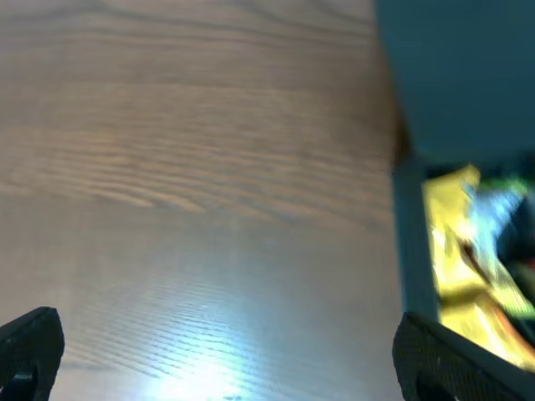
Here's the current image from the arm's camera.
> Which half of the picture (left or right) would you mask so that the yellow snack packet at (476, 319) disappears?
right
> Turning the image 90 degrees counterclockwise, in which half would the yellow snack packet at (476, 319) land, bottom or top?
top
